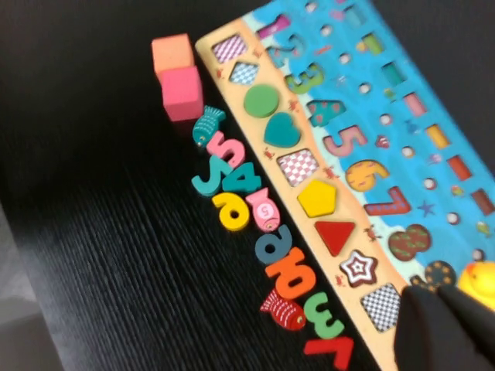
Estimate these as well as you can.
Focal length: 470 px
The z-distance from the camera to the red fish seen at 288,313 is 41.6 centimeters.
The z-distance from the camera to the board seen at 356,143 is 46.5 centimeters.
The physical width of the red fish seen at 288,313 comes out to 2.3 centimeters.
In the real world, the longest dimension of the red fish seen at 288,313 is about 3.9 centimeters.
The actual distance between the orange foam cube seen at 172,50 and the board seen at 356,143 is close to 20.5 centimeters.
